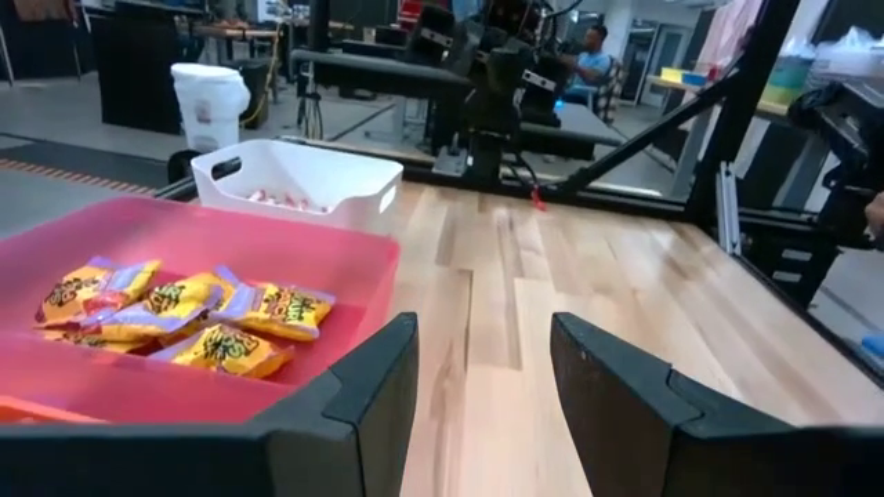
[request] What is the depth value of the packet seen at (105, 285)? (Unit: inches)
[reply] 12.4 inches.
[request] Would a move to the left bring the gripper in line with the packet seen at (105, 285)?
[reply] Yes.
